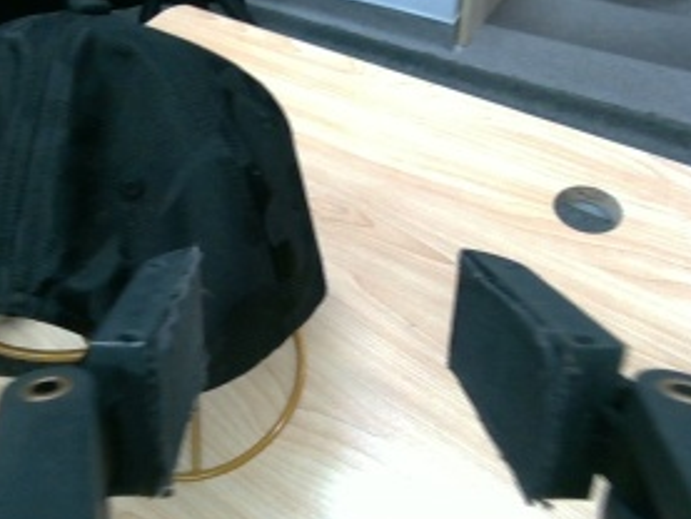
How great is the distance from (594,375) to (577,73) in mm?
1613

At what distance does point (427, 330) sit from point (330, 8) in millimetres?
1555

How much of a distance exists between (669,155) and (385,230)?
1145 millimetres

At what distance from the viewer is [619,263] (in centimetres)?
42.2

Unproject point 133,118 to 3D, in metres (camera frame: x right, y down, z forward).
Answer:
(-0.073, -0.049, 0.180)

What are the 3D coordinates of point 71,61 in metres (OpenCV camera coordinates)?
(-0.090, -0.066, 0.168)

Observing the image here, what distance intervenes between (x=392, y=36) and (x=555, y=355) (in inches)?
67.63

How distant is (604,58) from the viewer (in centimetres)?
152.7

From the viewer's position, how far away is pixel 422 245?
1.433 ft

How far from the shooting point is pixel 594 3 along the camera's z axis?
5.505ft

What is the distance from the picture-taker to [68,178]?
16.5 centimetres

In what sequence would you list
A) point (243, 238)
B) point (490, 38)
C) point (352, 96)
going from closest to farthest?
point (243, 238) → point (352, 96) → point (490, 38)

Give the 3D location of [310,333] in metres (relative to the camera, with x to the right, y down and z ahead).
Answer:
(-0.026, 0.053, 0.395)

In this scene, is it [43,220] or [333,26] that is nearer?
[43,220]

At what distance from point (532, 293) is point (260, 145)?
14.8 centimetres

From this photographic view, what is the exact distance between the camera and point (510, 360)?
3.31 inches

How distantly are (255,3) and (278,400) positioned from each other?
5.763 feet

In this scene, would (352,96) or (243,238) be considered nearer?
(243,238)

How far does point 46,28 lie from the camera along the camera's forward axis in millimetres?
174

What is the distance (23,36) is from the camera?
0.169 meters

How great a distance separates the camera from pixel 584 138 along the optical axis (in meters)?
0.499

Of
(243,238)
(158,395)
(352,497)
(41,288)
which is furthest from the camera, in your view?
(352,497)
